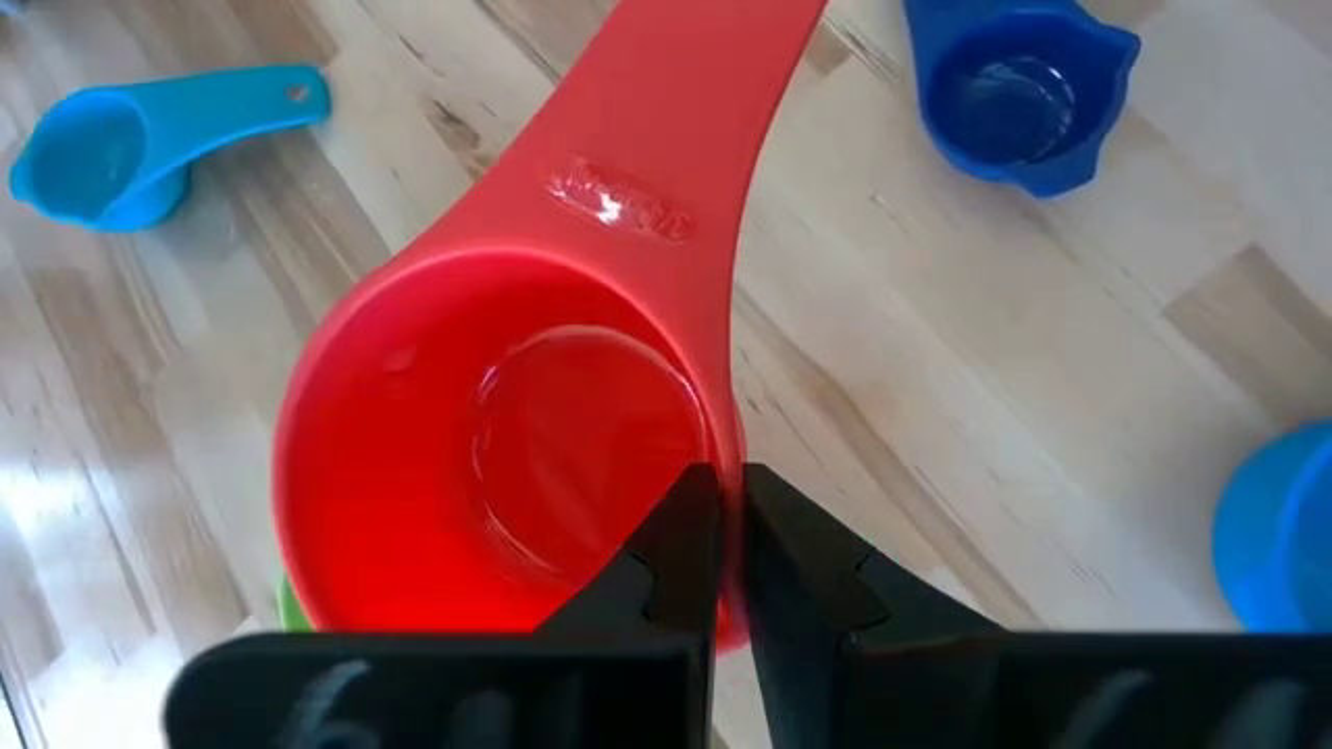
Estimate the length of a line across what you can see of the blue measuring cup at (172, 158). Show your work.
Physical size ≈ 5.0 cm
Opposite edges: (162, 82), (178, 204)
Size in the image = √((178 − 162)² + (204 − 82)²) = 123 px
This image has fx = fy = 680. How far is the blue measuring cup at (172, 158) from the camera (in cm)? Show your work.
Distance from the camera = focal length × physical size / size in the image = 680 × 5.0 / 123 = 27.6 cm
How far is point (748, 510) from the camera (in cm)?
9.1
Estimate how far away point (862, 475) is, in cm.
21.0
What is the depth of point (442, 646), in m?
0.035
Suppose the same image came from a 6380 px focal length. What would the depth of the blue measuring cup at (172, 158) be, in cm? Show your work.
Distance from the camera = focal length × physical size / size in the image = 6380 × 5.0 / 123 = 259.3 cm
